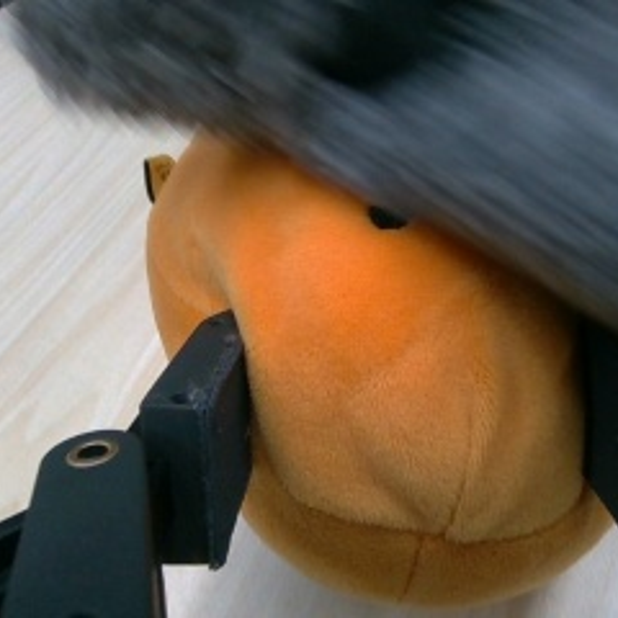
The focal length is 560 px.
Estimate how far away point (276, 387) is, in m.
0.08
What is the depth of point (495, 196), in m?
0.08
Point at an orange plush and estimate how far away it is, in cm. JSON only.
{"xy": [423, 500], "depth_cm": 7.5}
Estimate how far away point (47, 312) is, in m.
0.24
